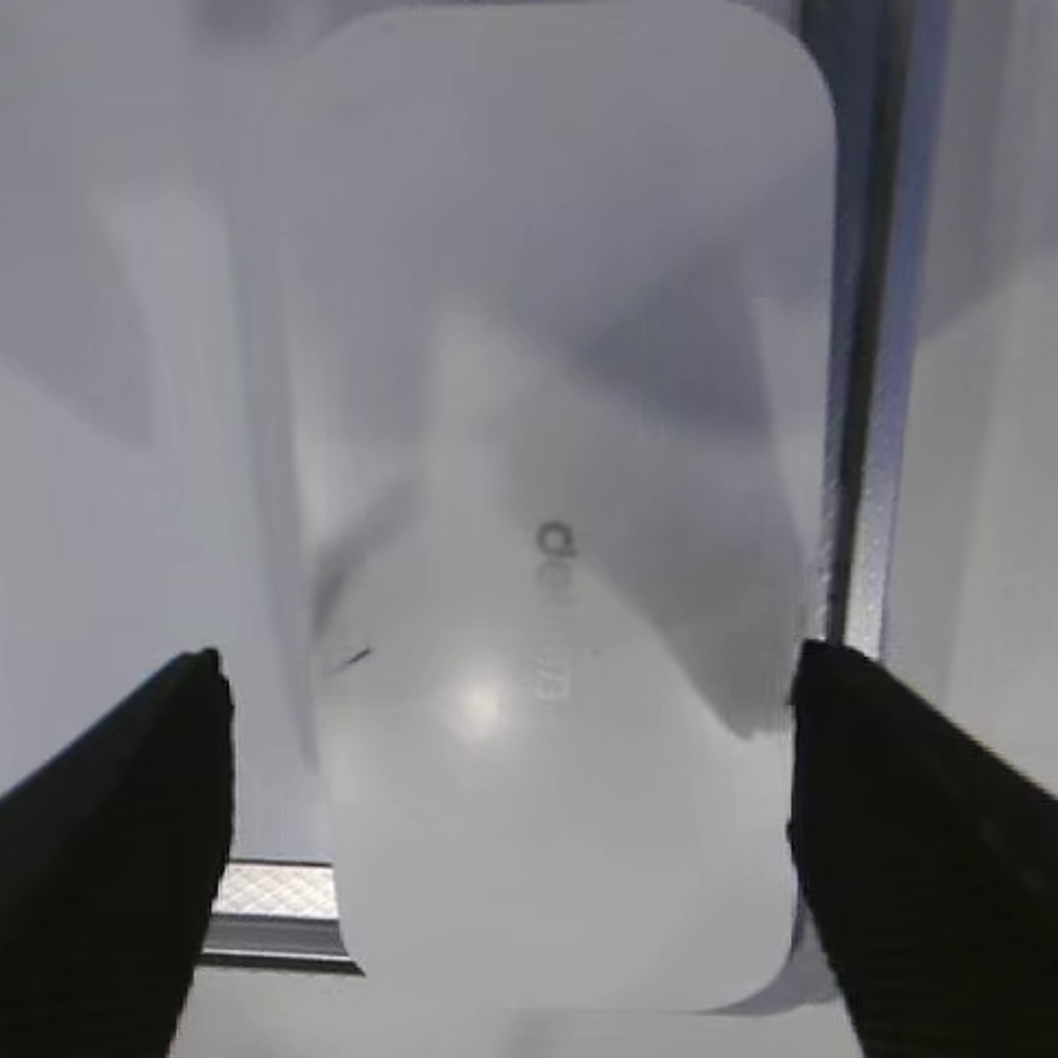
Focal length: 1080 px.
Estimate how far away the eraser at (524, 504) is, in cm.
13.3
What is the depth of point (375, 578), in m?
0.138
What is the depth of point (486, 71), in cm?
12.5
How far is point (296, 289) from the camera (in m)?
0.132
